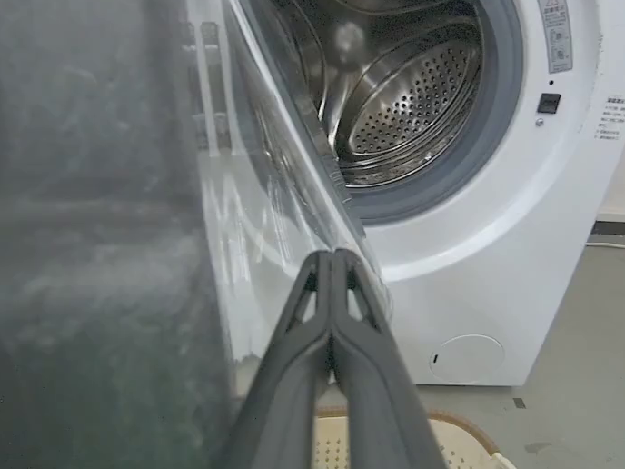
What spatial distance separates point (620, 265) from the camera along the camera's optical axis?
3.412ft

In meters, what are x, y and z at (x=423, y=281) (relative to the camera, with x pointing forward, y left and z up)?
(0.586, -0.147, -0.064)

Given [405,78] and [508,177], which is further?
[405,78]

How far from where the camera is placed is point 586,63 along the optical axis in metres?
0.445

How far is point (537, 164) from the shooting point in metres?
0.512

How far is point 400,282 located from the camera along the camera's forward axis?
587mm

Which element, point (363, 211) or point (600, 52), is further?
point (363, 211)

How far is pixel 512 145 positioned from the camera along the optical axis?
504mm

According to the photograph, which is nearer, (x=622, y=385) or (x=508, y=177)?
(x=508, y=177)

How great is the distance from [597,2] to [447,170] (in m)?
0.224

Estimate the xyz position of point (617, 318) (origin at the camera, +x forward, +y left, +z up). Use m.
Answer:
(0.883, -0.641, -0.178)

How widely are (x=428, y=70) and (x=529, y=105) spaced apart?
364 mm

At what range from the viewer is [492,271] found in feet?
1.883

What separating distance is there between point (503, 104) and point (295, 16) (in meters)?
0.447

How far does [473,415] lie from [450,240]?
31.6cm

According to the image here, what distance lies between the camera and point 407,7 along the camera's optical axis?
2.456 ft

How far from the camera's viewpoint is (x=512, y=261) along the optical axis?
0.563 meters

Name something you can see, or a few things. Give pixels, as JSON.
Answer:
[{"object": "door", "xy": [289, 104]}]
